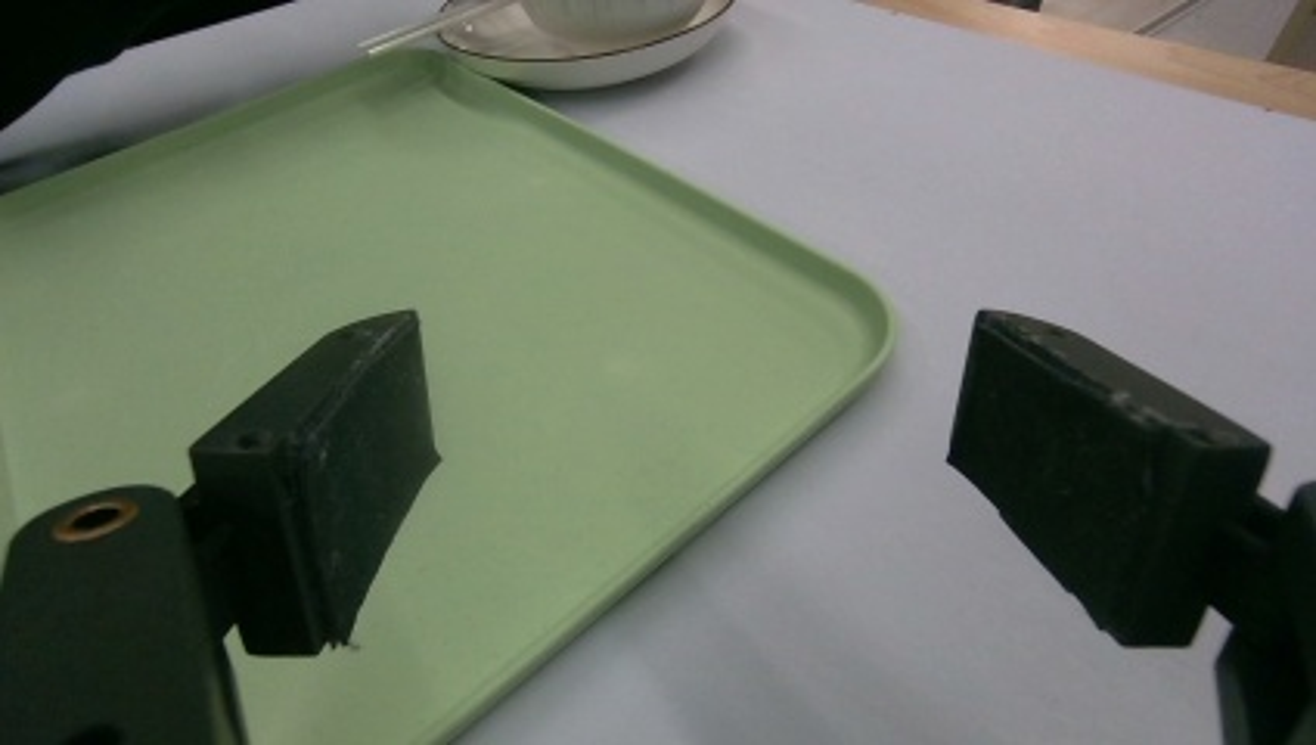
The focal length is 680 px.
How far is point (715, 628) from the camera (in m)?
0.168
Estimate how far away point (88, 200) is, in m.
0.347
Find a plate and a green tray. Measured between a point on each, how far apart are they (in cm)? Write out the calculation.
Plate: pixel (600, 63), depth ~ 34.9 cm
Green tray: pixel (650, 339), depth ~ 23.8 cm
Gap in the image plane ~ 15.1 cm
Depth gap = 34.9 - 23.8 = 11.1 cm
Distance = sqrt(gap in the image plane**2 + depth gap**2) = sqrt(15.1**2 + 11.1**2) = 18.7 cm
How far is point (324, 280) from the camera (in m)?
0.281
